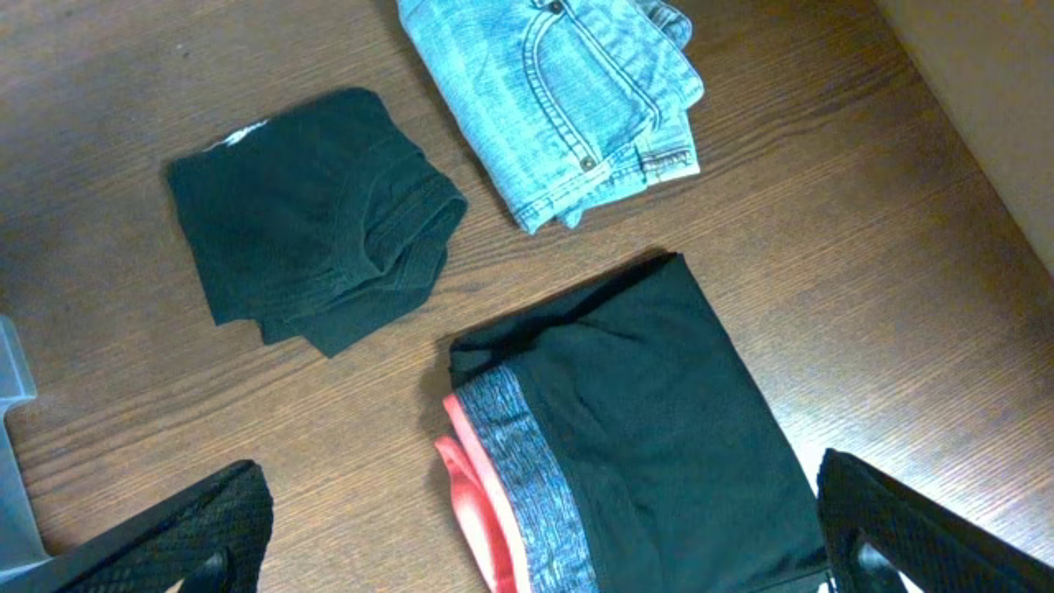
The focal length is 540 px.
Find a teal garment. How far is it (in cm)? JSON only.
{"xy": [320, 208], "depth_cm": 33.7}
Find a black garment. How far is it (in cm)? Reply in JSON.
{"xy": [646, 402], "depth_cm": 33.7}
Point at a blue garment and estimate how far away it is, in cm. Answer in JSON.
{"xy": [568, 81], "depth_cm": 35.1}
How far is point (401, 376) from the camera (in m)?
0.353
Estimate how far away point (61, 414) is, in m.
0.341
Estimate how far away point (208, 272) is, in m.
0.332
